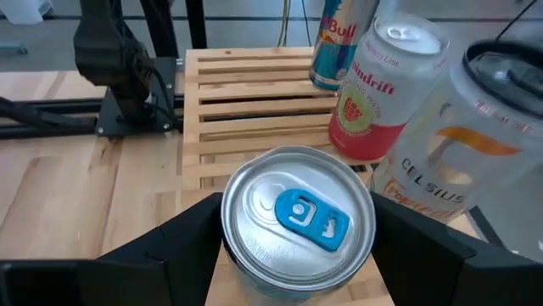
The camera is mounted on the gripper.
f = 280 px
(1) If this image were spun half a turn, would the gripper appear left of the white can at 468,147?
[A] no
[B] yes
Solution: A
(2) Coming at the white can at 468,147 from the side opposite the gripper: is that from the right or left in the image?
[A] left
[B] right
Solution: B
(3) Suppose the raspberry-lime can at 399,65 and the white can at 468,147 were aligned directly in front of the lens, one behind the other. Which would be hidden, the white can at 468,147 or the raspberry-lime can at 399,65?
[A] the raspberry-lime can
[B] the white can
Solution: A
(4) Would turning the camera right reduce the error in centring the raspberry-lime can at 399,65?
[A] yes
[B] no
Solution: A
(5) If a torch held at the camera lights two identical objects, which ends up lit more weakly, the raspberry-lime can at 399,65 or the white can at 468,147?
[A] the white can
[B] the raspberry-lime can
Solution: B
